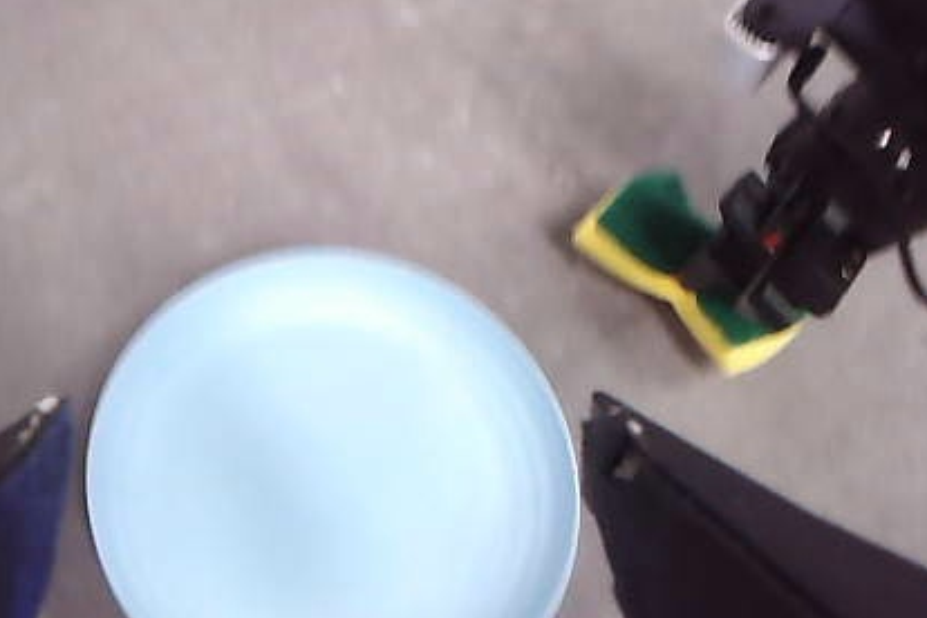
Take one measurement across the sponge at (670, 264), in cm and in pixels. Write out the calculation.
True size ≈ 10.5 cm
Edges: (611, 194), (756, 364)
Size in the image = √((756 − 611)² + (364 − 194)²) = 223 px
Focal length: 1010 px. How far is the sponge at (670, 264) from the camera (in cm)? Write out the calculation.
Depth = focal length × true size ÷ size in the image = 1010 × 10.5 ÷ 223 = 47.6 cm
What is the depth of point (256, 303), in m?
0.47
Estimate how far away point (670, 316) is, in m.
0.51
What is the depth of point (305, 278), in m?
0.48
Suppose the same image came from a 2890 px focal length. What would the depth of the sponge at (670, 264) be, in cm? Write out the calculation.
Depth = focal length × true size ÷ size in the image = 2890 × 10.5 ÷ 223 = 136.1 cm
